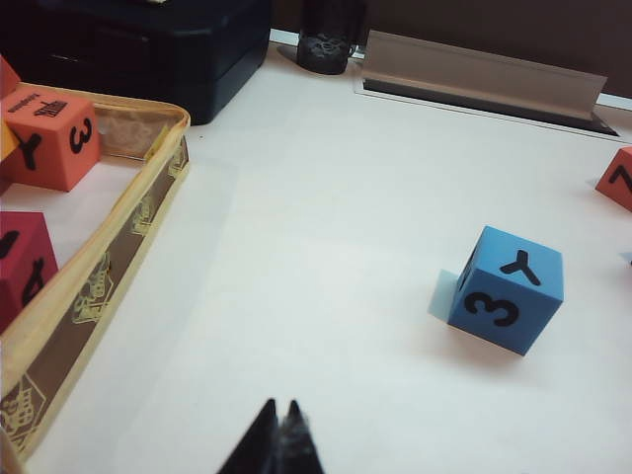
Prompt: In a left-to-right scan of the image, is the orange block at (48, 138) met after or before the midpoint?
Response: Before.

Prompt: If you rotated the image a full 360 degrees, which side of the blue block at (507, 289) would the magenta block at (24, 263) be on, left or right?
Response: Left.

Prompt: If the camera image is displayed rotated a half-turn, which side, right or left, would the magenta block at (24, 263) be on relative to the blue block at (507, 289)?
Response: Right.

Prompt: If the gripper needs to retreat from the yellow-rimmed box lid, does it go right or left from the camera's viewpoint?
Response: Right.

Prompt: Were the photo reflected across its vertical midline, where would the orange block at (48, 138) end up, left or right?
Response: Right.

Prompt: Cropping away the half of the image without the yellow-rimmed box lid, which half would be kept, left or right?
Response: Left.

